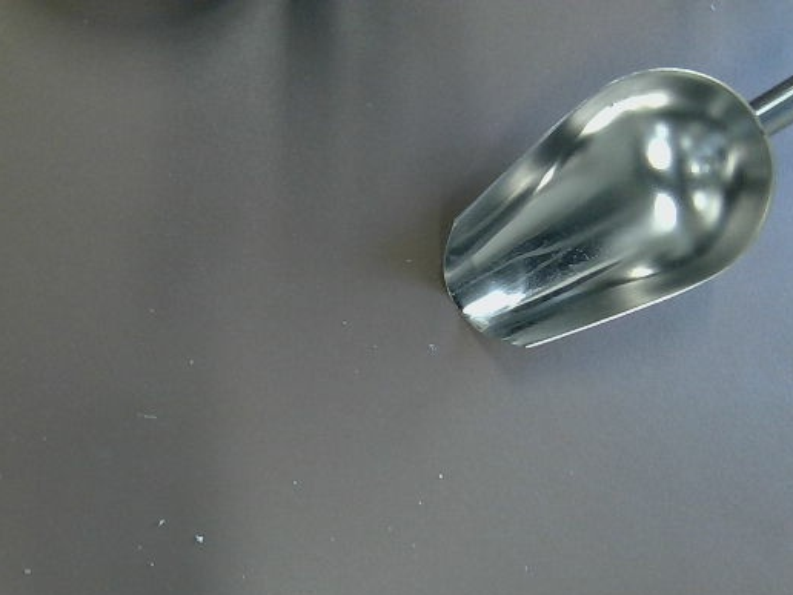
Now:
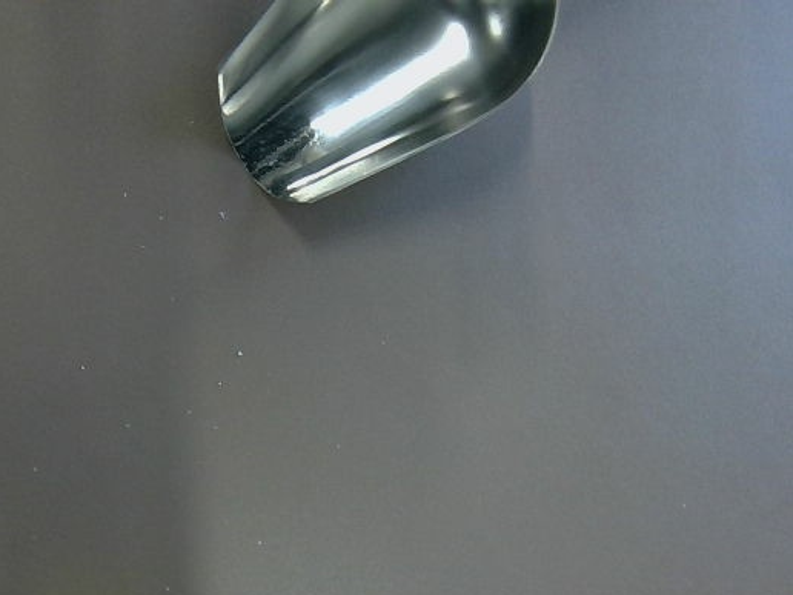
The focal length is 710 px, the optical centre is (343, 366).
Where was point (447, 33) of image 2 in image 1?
[656, 203]
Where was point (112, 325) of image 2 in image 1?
[325, 444]
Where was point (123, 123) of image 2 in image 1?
[347, 259]
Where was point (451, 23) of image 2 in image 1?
[659, 195]
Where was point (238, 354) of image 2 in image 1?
[439, 477]
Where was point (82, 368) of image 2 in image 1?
[293, 483]
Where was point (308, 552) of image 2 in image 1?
out of view
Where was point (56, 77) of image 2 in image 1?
[288, 213]
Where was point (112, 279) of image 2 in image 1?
[328, 401]
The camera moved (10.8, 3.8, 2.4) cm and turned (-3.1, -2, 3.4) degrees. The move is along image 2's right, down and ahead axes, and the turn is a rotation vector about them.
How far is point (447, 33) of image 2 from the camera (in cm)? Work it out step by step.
In image 1: (656, 203)
Lens distortion: small
Without the rotation = (656, 203) rotated by (3.1, 2, -3.4) degrees = (679, 139)
Parallax in x = 679 - 447 = 232 px
Pixels from centre = 679 - 343 = 336 px
Depth = (focal length * move right - pixels from centre * move ahead) / parallax = (710 * 10.8 - 336 * 2.4) / 232 = (7668 - 806.4) / 232 = 6861.6 / 232 = 29.6 cm
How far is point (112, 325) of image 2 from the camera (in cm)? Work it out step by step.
In image 1: (325, 444)
Lens distortion: small
Without the rotation = (325, 444) rotated by (3.1, 2, -3.4) degrees = (353, 406)
Parallax in x = 353 - 112 = 241 px
Pixels from centre = 353 - 343 = 10 px
Depth = (focal length * move right - pixels from centre * move ahead) / parallax = (710 * 10.8 - 10 * 2.4) / 241 = (7668 - 24) / 241 = 7644 / 241 = 31.7 cm
